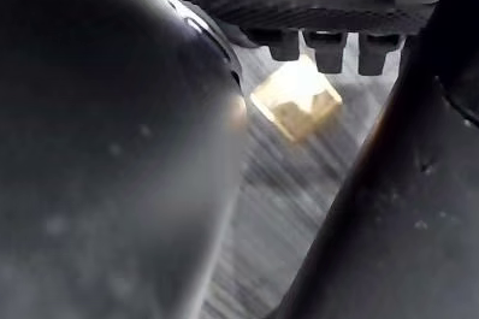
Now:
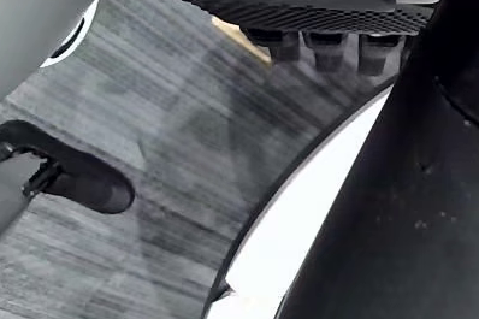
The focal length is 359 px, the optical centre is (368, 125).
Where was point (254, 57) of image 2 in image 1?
[278, 131]
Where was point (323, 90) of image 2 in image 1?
[333, 171]
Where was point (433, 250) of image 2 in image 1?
moved
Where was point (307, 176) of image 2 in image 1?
hidden
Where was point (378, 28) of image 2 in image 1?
on the gripper
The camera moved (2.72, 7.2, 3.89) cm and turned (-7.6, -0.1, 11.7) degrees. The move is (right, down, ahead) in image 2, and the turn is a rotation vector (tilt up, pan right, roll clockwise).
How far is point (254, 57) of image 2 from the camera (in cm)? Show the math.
Match in image 1: (278, 131)
Lens distortion: small
Without the rotation = (278, 131) rotated by (7.6, 0.1, -11.7) degrees = (277, 102)
Disparity in y = 102 - 57 = 45 px
Pixels from centre = 102 - 125 = -23 px
Depth = (focal length * move down - pixels from centre * move ahead) / disparity = (359 * 7.2 - (-23) * 3.89) / 45 = (2584.8 - (-89.47)) / 45 = 2674.27 / 45 = 59.4 cm
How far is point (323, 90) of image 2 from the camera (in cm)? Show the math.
Match in image 1: (333, 171)
Lens distortion: small
Without the rotation = (333, 171) rotated by (7.6, 0.1, -11.7) degrees = (339, 129)
Disparity in y = 129 - 90 = 39 px
Pixels from centre = 129 - 125 = 4 px
Depth = (focal length * move down - pixels from centre * move ahead) / disparity = (359 * 7.2 - 4 * 3.89) / 39 = (2584.8 - 15.56) / 39 = 2569.24 / 39 = 65.9 cm
